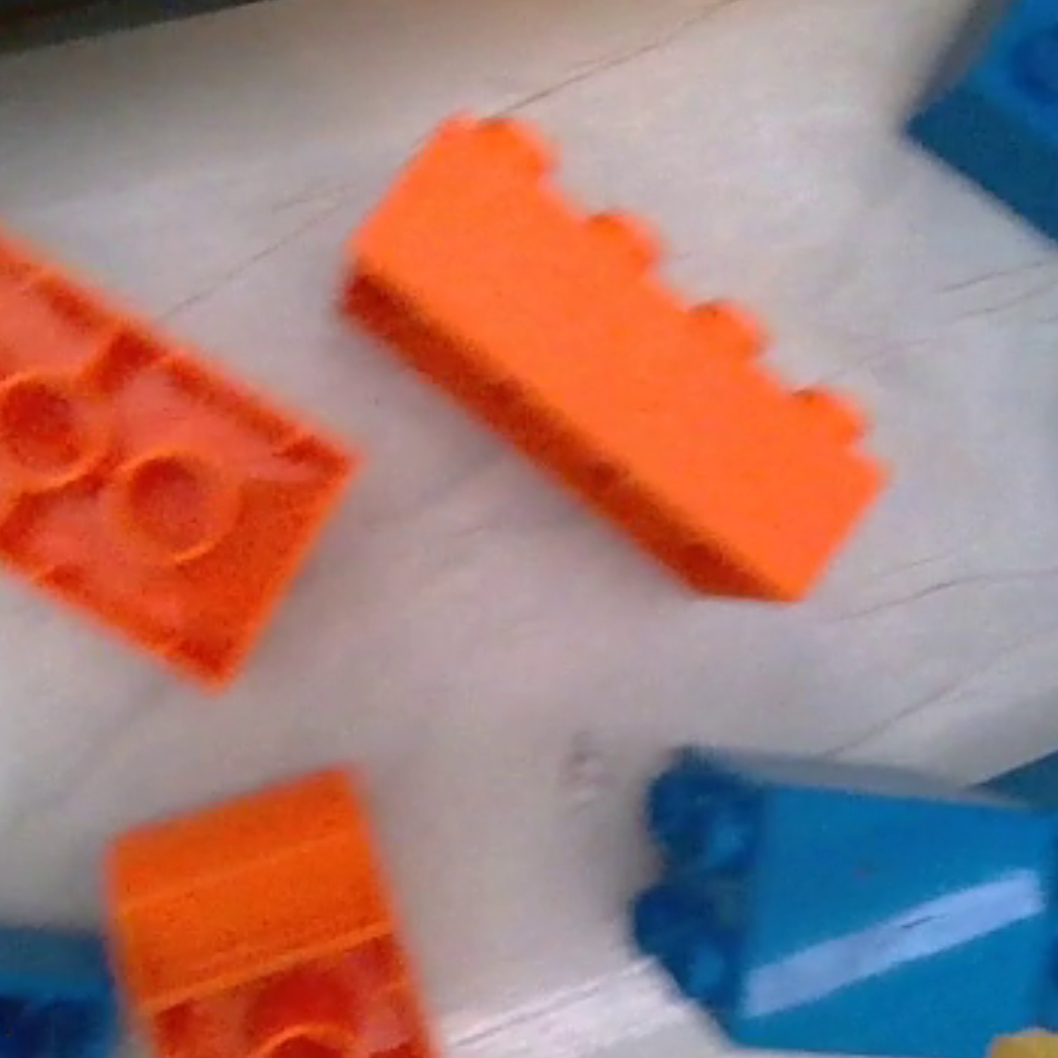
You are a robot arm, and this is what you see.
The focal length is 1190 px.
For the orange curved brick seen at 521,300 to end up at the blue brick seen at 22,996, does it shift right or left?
left

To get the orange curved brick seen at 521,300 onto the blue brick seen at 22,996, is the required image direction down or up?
down

